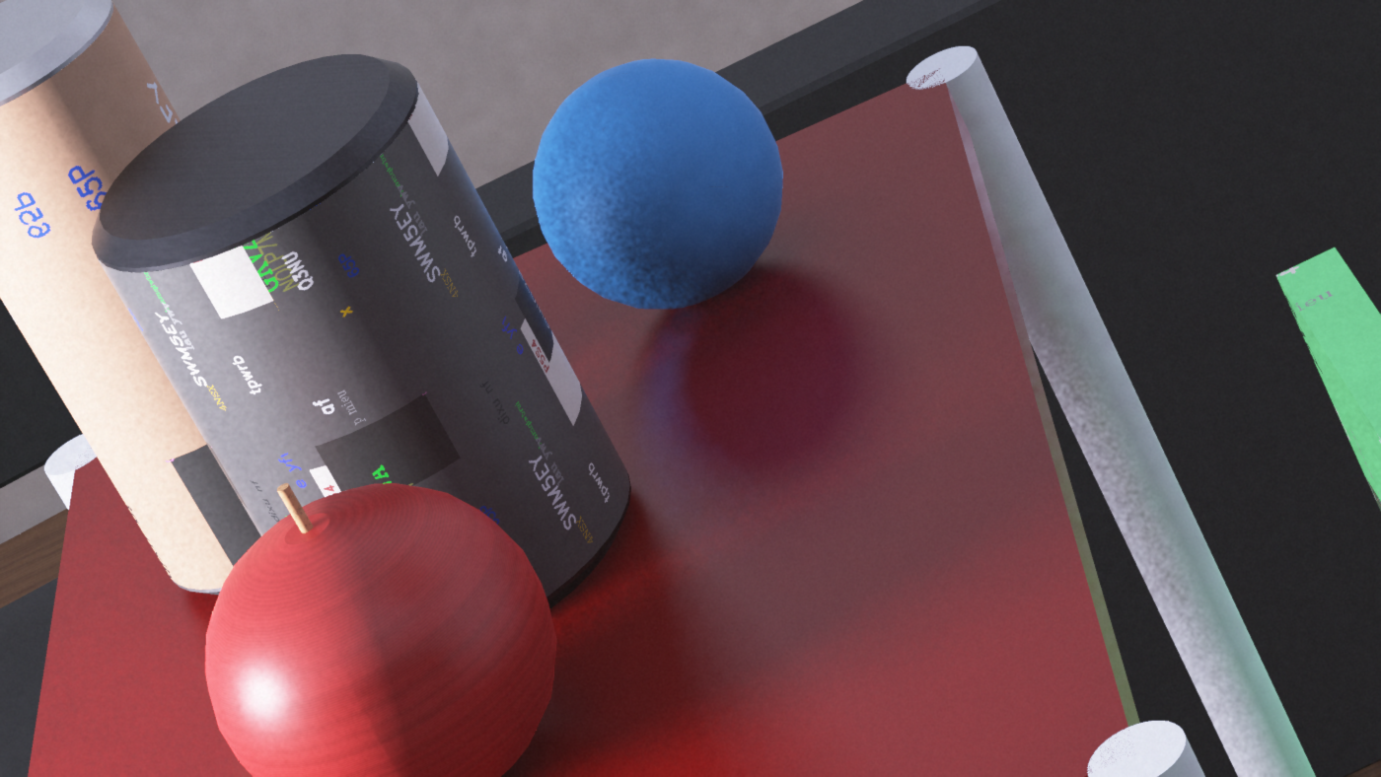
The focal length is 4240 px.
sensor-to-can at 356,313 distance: 0.84 m
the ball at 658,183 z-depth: 0.93 m
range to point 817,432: 0.89 m
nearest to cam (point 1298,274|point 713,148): point 713,148
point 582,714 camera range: 0.84 m
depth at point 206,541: 0.94 m
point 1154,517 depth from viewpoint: 1.07 m
